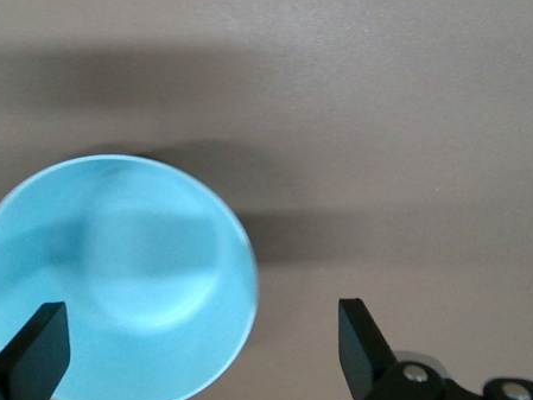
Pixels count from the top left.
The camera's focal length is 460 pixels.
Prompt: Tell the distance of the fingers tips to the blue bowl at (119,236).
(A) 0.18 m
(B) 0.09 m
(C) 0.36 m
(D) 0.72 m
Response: (B) 0.09 m

